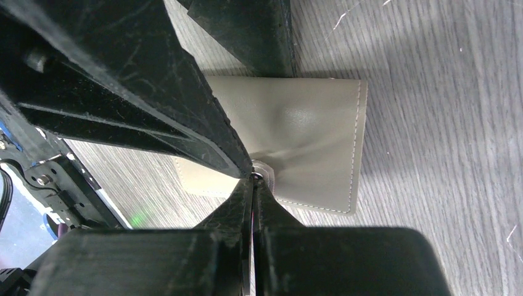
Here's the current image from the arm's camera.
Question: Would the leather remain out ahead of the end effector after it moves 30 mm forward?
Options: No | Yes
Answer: No

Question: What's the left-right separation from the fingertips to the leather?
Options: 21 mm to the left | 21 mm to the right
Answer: 21 mm to the right

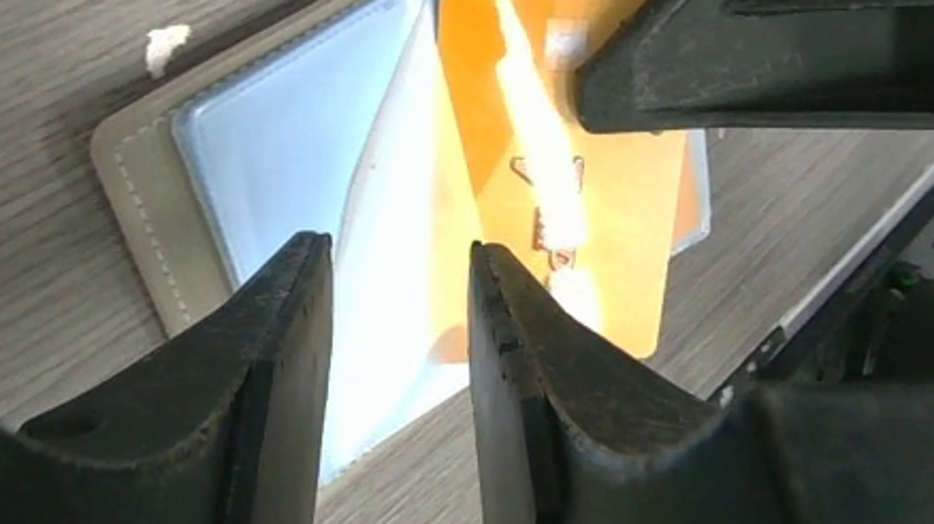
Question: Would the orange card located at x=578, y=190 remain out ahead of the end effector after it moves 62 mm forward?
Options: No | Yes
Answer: No

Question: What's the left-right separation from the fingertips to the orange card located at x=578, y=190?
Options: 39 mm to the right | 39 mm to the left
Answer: 39 mm to the right

